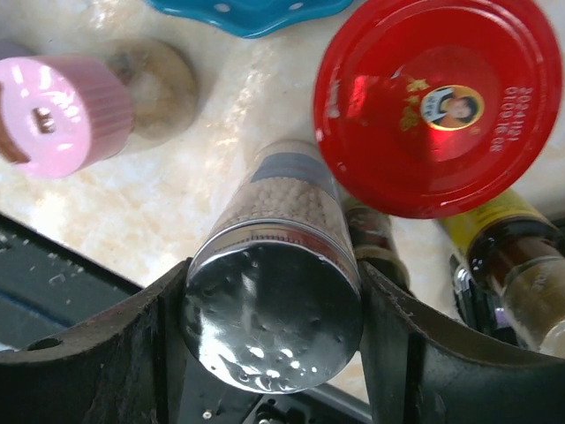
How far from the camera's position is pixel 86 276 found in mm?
306

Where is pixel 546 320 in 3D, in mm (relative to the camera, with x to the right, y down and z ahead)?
(76, 31, 108)

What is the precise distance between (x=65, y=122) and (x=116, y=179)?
0.437ft

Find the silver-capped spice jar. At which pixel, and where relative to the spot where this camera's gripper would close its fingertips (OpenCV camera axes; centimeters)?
(269,332), offset (-0.1, 1.4, -3.7)

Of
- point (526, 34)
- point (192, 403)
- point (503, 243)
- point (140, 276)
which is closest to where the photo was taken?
point (526, 34)

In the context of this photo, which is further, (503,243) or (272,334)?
(503,243)

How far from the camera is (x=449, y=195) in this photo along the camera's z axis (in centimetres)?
11.0

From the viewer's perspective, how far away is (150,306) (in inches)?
3.76

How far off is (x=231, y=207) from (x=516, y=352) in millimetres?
103

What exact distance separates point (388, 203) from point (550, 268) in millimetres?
58

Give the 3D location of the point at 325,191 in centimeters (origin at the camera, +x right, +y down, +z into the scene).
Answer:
(1.8, -0.9, 16.2)

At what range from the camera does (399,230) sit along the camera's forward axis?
0.262m

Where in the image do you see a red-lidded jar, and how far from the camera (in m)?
(437, 98), 0.099 m

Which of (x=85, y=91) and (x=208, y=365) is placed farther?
(x=85, y=91)

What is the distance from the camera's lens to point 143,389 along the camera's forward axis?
8.7 cm

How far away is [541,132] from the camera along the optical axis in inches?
3.96

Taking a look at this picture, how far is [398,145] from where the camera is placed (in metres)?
0.106

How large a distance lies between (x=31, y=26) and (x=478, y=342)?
290 millimetres

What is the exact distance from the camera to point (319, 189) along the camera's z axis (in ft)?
0.521
